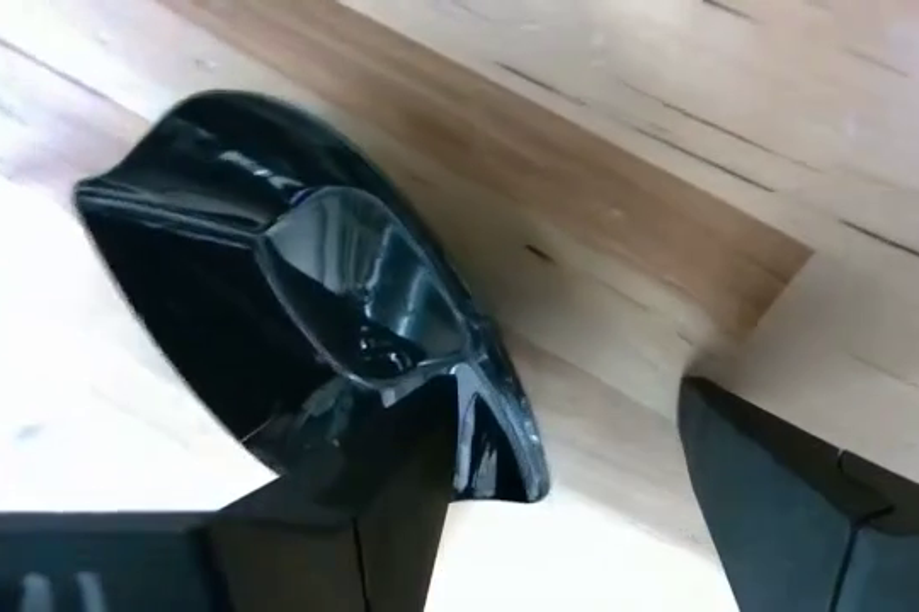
Sideways distance, fingertips to the glossy black leaf-shaped plate at (305, 306)?
a) left: 5.4 cm b) right: 5.4 cm
a
tcp to the glossy black leaf-shaped plate at (305, 306) along the approach axis, how far
Answer in centimetres.
0.6 cm
In the wrist camera, up or down from the end effector centerline, how far is the glossy black leaf-shaped plate at (305, 306)? Answer in centimetres.
up: 1.9 cm
